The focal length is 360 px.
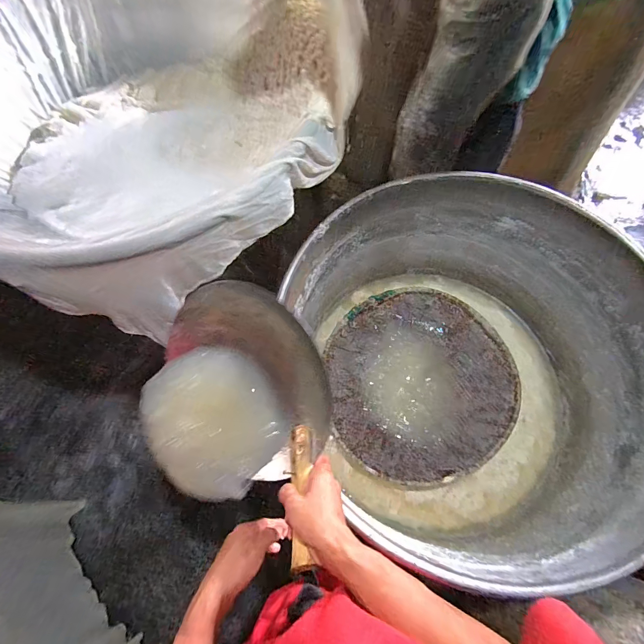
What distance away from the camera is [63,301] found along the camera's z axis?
64.6cm

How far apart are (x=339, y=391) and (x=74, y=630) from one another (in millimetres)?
1072

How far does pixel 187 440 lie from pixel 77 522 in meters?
1.055

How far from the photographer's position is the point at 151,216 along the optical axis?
77.1cm

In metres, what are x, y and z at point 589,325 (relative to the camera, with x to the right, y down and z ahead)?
(0.673, 0.010, 0.895)

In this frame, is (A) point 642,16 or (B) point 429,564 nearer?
(B) point 429,564

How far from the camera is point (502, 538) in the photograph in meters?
0.793

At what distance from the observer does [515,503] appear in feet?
3.030

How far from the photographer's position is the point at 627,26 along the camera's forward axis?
115.8 cm

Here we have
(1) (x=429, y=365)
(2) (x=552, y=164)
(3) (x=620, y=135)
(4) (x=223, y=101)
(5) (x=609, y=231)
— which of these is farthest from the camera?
(3) (x=620, y=135)

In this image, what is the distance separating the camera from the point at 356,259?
1.021 metres

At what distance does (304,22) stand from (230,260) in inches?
20.28

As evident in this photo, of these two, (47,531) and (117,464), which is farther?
(117,464)

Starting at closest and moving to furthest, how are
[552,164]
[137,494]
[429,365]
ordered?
[429,365] → [137,494] → [552,164]

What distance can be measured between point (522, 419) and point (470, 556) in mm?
455

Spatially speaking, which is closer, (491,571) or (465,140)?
(491,571)

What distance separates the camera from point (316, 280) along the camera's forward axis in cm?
88.3

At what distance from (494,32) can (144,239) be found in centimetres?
72.7

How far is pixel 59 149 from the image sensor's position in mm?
835

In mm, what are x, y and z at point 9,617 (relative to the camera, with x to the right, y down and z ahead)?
(-899, 848, 1022)

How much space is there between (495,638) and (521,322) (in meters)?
0.918

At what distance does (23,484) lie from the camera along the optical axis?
4.460ft

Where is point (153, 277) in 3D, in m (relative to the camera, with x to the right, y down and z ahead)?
(-0.309, -0.081, 0.653)
